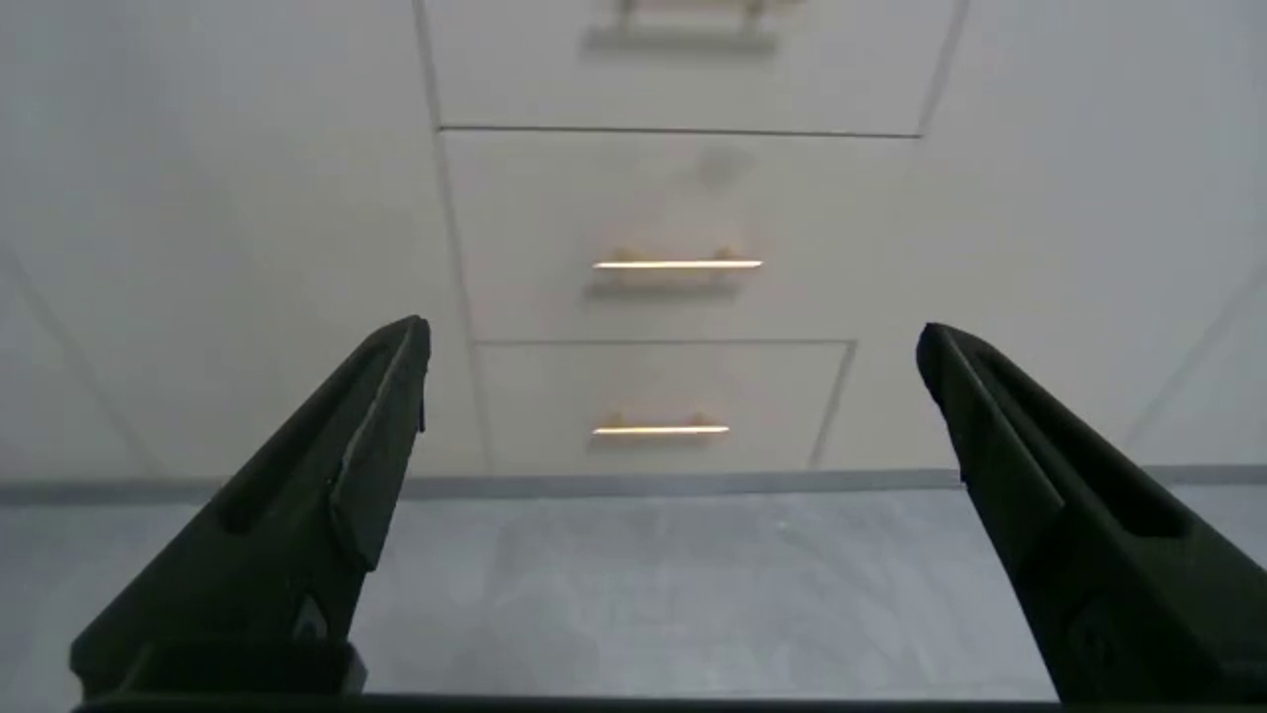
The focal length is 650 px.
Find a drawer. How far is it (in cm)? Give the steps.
Position in the image: (820, 66)
Edges: (436, 67), (935, 67)
Span in pixels = 935 - 436 = 499 px
Actual span ≈ 38.3 cm
Depth = focal length * actual span / span in pixels = 650 * 38.3 / 499 = 49.9 cm
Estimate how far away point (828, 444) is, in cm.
77.0
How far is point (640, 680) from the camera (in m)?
0.695
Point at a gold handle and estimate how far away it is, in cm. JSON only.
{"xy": [626, 260], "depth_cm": 59.2}
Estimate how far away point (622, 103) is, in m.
0.506
